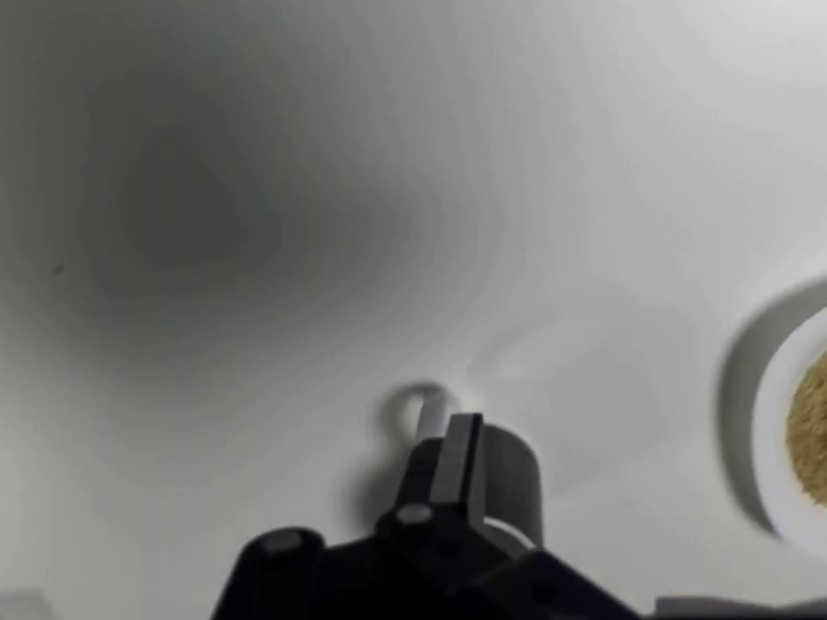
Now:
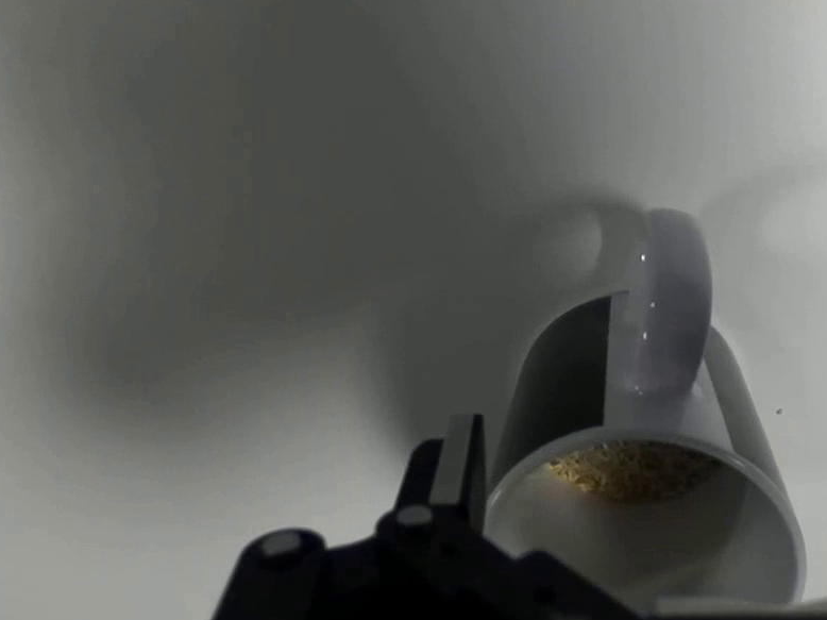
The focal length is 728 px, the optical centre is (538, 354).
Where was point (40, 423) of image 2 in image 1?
[182, 602]
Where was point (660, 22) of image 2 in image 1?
[406, 301]
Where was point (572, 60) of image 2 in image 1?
[373, 331]
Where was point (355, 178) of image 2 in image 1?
[293, 421]
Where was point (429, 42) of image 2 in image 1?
[301, 348]
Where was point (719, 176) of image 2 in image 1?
[471, 355]
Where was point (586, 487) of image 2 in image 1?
hidden
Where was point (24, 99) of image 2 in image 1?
[115, 444]
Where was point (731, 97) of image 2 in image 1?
[457, 319]
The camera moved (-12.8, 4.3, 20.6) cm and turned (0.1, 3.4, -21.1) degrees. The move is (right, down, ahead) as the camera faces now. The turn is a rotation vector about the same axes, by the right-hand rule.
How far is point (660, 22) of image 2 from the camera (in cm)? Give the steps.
Match in image 1: (406, 301)
Lens distortion: small
Corrected for the turn = (406, 301) rotated by (-0.1, -3.4, 21.1) degrees = (390, 249)
Parallax in x = 390 - 660 = -270 px
Pixels from centre = 390 - 538 = -148 px
Depth = (focal length * move right - pixels from centre * move ahead) / parallax = (728 * (-12.8) - (-148) * 20.6) / (-270) = (-9318.4 - (-3048.8)) / (-270) = -6269.6 / (-270) = 23.2 cm
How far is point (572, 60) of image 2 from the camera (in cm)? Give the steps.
Match in image 1: (373, 331)
Lens distortion: small
Corrected for the turn = (373, 331) rotated by (-0.1, -3.4, 21.1) degrees = (347, 265)
Parallax in x = 347 - 572 = -225 px
Pixels from centre = 347 - 538 = -191 px
Depth = (focal length * move right - pixels from centre * move ahead) / parallax = (728 * (-12.8) - (-191) * 20.6) / (-225) = (-9318.4 - (-3934.6)) / (-225) = -5383.8 / (-225) = 23.9 cm
